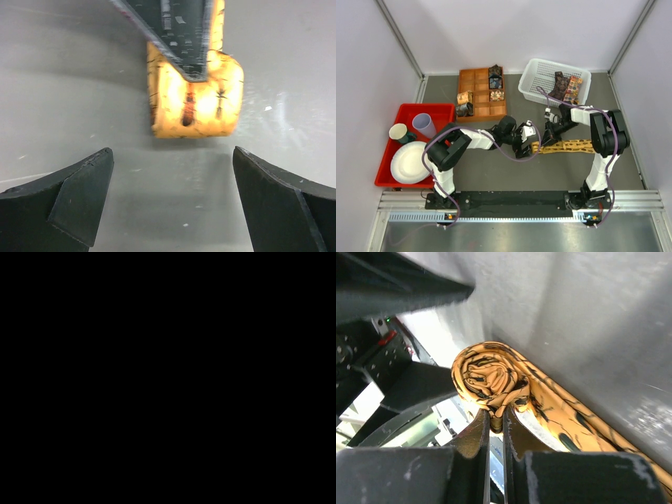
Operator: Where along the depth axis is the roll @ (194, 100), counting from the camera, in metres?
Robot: around 0.125m
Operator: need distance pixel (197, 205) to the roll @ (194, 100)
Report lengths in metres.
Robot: around 0.080m
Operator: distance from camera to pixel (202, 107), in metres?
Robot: around 0.124m
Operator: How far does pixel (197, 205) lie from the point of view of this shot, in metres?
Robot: around 0.152m
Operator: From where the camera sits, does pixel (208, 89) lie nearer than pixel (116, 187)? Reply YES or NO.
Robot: YES
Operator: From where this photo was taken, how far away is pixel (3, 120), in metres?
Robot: around 0.152m
